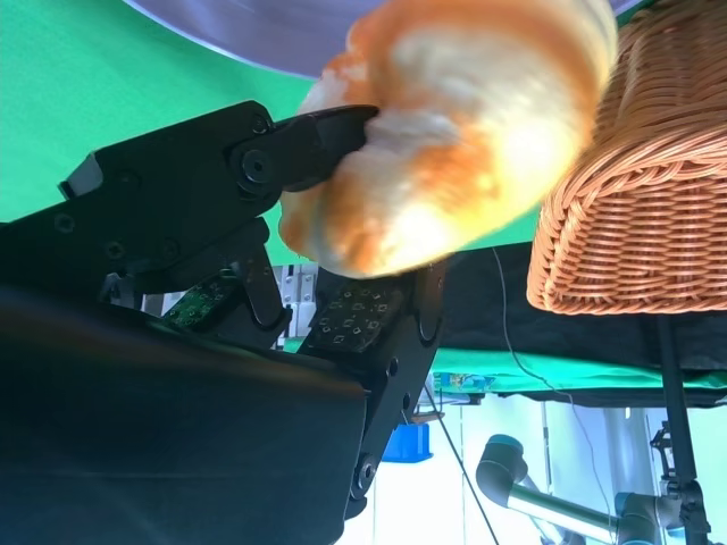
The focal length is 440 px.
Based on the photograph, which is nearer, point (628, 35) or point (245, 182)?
point (245, 182)

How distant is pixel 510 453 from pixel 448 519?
55.0cm

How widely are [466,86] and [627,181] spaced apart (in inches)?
2.80

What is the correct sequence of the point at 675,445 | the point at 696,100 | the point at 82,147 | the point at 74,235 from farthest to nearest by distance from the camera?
the point at 675,445
the point at 82,147
the point at 696,100
the point at 74,235

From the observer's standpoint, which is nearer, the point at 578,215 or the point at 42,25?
the point at 578,215

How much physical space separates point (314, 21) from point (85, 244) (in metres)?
0.138

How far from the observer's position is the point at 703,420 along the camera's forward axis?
1398 mm

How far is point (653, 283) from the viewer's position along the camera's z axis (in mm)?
263

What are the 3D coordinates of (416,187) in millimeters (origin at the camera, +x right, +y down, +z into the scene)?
(9, -16, 86)

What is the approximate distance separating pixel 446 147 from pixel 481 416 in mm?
1655

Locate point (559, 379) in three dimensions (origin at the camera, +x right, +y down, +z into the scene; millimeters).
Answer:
(325, 184, 745)

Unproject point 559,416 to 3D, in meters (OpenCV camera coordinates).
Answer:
(0.651, 0.491, 1.489)

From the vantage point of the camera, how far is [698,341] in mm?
648

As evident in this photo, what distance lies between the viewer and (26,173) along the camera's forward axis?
0.304 meters

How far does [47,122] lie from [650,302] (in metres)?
0.370

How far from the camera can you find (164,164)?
7.0 cm

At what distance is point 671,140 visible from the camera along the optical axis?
117 millimetres

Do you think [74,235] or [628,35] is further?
[628,35]

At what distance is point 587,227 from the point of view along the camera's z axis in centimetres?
26.1

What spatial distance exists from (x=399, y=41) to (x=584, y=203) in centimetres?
8.7

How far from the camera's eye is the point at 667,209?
256mm

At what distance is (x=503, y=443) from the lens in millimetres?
1344

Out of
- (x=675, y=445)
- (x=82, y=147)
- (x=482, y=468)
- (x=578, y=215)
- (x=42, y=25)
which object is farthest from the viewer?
(x=482, y=468)
